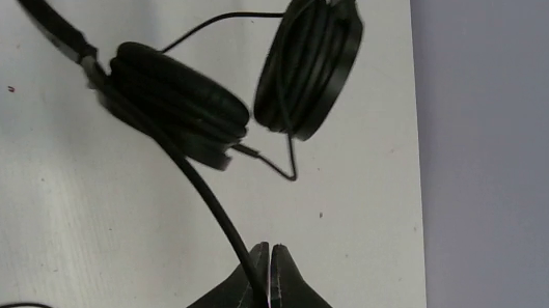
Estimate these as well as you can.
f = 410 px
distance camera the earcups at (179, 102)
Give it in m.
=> Approximately 0.164 m
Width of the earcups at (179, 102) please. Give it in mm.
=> Approximately 26 mm
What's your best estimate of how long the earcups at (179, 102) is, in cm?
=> Approximately 6.1 cm
